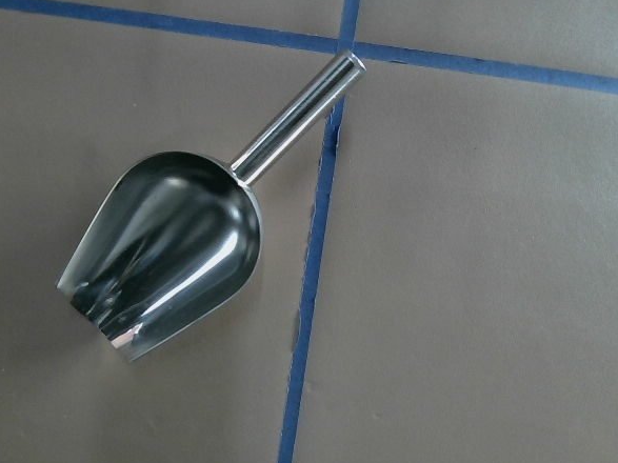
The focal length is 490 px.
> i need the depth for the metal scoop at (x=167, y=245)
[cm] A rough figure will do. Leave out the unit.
30
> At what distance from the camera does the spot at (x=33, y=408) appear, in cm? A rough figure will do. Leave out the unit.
34
